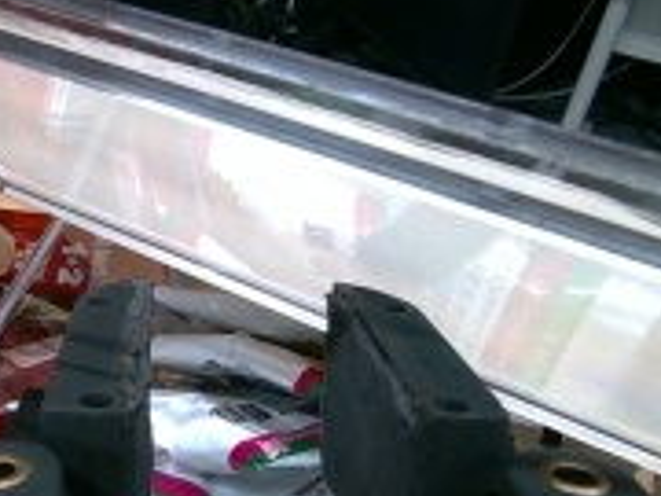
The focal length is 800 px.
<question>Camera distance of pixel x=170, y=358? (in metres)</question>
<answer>0.176 m</answer>
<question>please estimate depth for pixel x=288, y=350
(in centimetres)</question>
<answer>17.2 cm</answer>
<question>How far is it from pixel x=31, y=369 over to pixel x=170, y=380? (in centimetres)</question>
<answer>4.3 cm</answer>
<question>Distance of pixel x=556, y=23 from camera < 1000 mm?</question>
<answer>No</answer>
